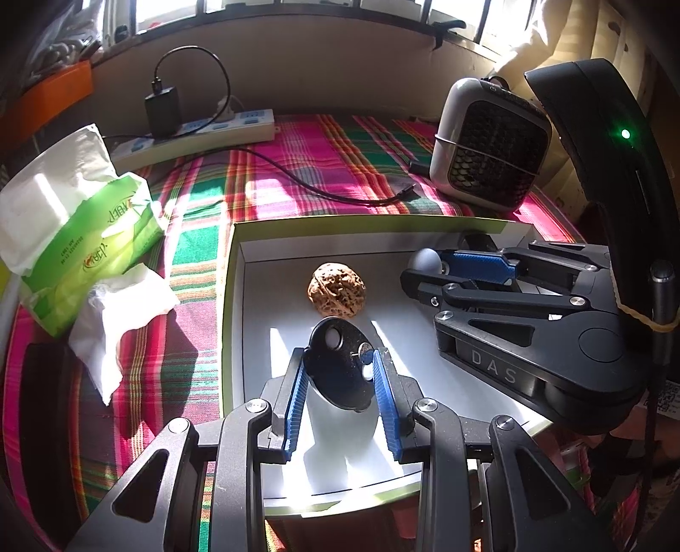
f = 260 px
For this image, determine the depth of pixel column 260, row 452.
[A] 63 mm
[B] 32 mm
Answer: [A] 63 mm
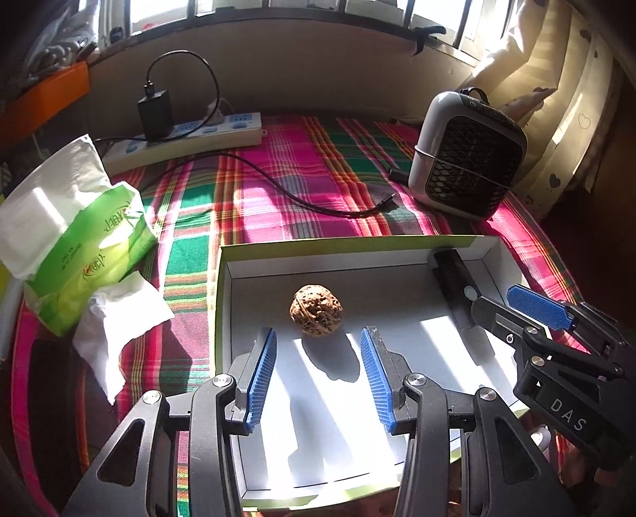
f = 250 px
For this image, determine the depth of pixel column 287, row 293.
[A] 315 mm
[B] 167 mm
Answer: [B] 167 mm
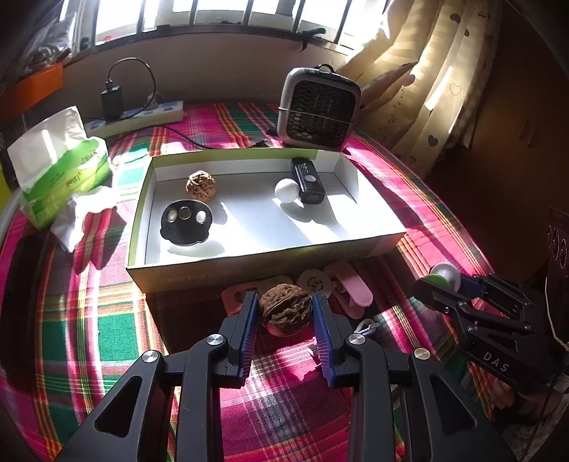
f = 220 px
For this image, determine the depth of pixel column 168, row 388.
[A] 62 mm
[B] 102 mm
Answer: [A] 62 mm
